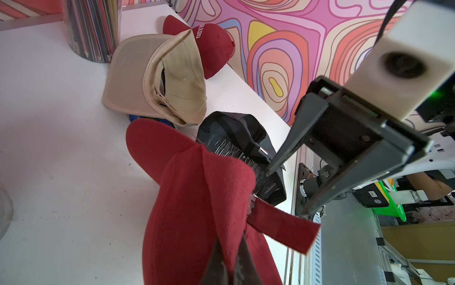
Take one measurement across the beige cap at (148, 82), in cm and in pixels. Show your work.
Real size ~ 22.4 cm
Edge pixels: (104, 88), (204, 75)
Apparent size = sqrt((204 - 104)**2 + (88 - 75)**2) = 101 px
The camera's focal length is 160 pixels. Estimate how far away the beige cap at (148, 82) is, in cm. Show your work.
Depth = focal length * real size / apparent size = 160 * 22.4 / 101 = 35.5 cm
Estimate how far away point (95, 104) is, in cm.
30.3
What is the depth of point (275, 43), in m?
0.586
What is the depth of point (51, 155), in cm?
23.9
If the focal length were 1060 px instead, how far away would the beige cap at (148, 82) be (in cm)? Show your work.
Depth = focal length * real size / apparent size = 1060 * 22.4 / 101 = 235.1 cm
